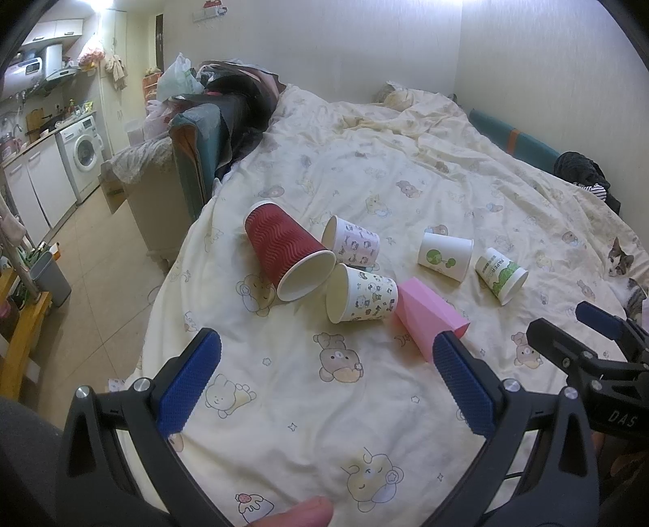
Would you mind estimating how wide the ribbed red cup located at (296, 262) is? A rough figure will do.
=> About 7cm, judging by the image.
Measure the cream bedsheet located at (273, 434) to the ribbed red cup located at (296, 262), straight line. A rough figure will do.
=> It's about 18cm.
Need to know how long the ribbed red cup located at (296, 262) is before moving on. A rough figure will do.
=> That's around 14cm.
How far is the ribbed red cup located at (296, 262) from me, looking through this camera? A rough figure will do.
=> The depth is 28cm.
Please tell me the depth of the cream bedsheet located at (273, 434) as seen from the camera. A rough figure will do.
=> 18cm from the camera.
